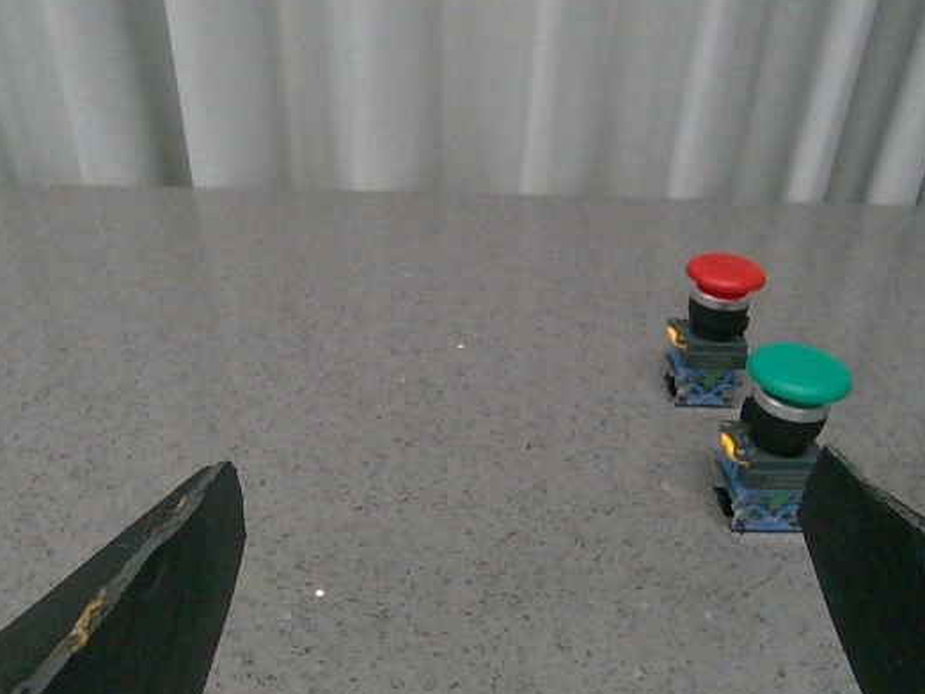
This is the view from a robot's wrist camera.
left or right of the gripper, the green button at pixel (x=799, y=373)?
right
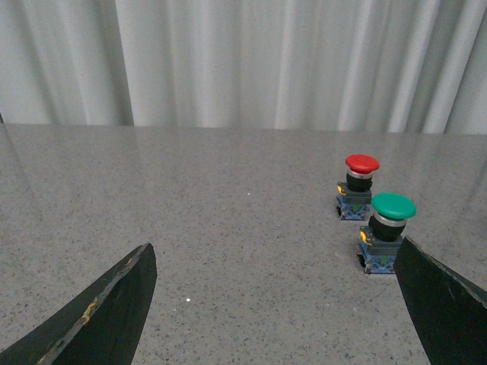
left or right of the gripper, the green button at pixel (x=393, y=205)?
right
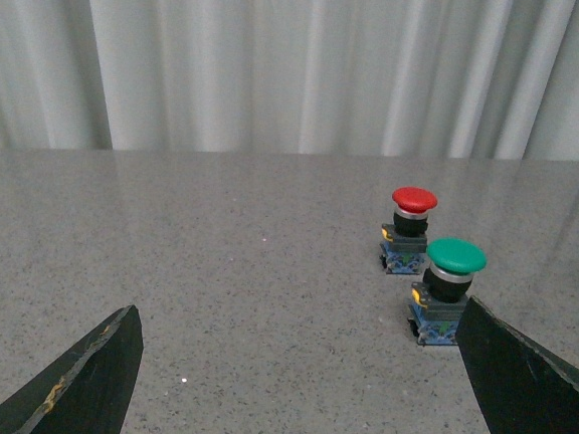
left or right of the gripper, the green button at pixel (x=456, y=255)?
right
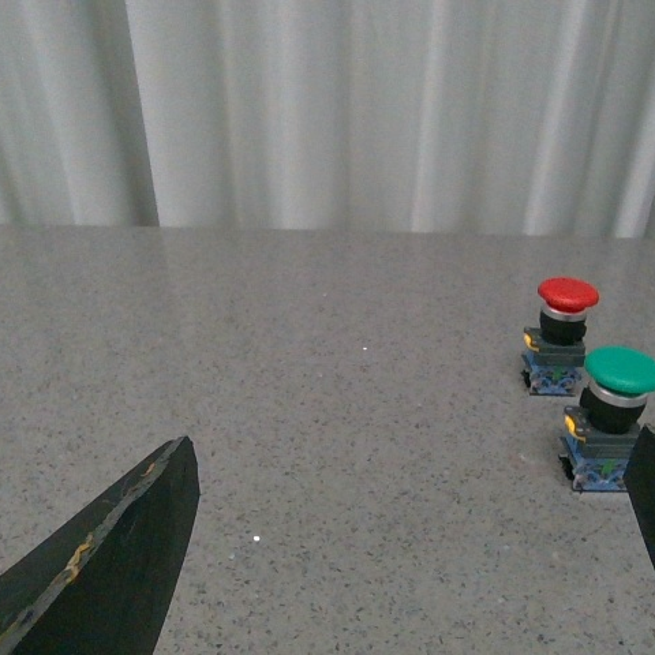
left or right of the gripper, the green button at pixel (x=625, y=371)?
right
